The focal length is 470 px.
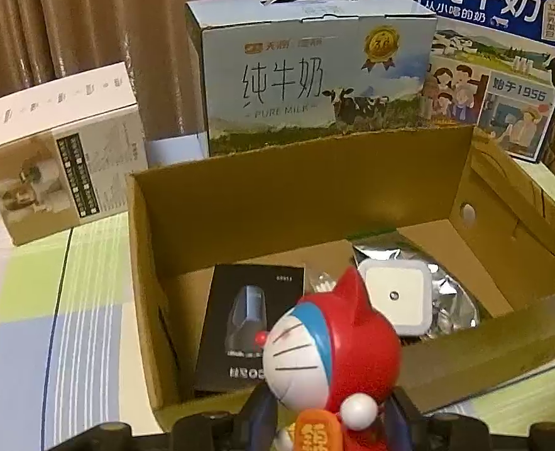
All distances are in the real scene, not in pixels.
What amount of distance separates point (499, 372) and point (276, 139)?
1.138 feet

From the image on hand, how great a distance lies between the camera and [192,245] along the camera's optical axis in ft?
1.411

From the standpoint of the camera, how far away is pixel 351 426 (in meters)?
0.116

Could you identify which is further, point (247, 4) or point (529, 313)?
point (247, 4)

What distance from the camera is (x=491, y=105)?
1.911 ft

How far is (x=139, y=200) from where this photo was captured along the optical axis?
35.9 centimetres

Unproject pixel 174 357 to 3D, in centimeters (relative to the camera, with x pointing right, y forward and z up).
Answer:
(-8.2, 34.9, -10.0)

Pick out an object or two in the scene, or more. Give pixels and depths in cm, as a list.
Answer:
- black packet (246,323): 35.7 cm
- red cat figurine (340,380): 12.3 cm
- silver foil bag (450,295): 37.7 cm
- checked worktop (26,286): 44.6 cm
- white square plug (396,295): 37.0 cm
- cardboard box (283,185): 41.6 cm

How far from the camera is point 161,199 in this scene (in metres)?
0.386

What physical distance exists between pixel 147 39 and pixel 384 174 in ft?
3.722

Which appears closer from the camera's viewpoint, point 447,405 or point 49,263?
point 447,405

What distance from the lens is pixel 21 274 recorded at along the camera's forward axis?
1.503ft

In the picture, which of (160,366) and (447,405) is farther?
(447,405)

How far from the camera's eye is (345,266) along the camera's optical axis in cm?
45.7

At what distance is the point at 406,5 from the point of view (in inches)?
19.86

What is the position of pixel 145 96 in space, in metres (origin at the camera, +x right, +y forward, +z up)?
(-0.422, 1.417, 0.414)

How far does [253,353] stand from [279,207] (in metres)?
0.145

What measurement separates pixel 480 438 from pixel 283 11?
1.539ft
